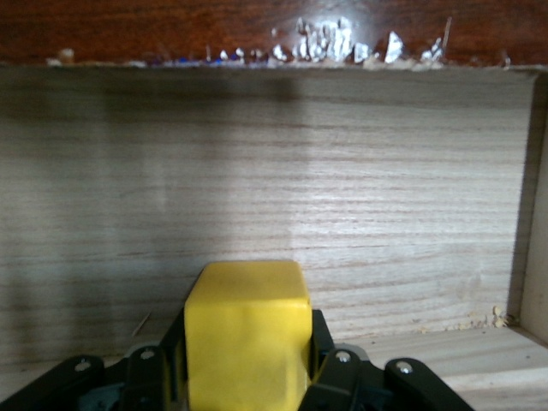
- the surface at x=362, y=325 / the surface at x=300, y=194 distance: 3.3 inches
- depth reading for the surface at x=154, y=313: 6.7 inches
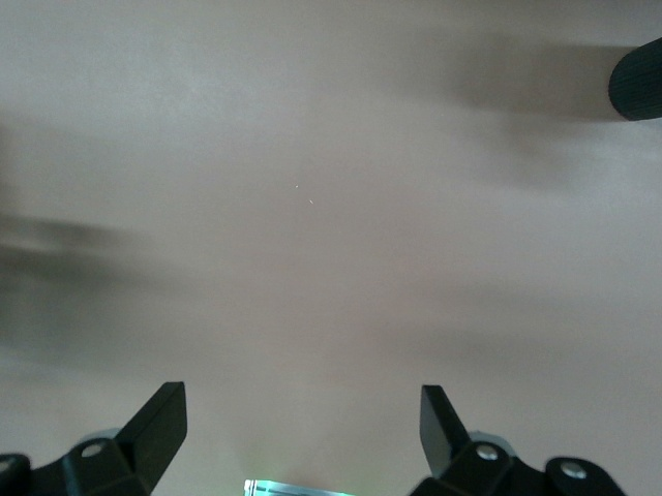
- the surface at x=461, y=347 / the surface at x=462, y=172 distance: 10.7 inches
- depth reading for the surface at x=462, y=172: 22.6 inches
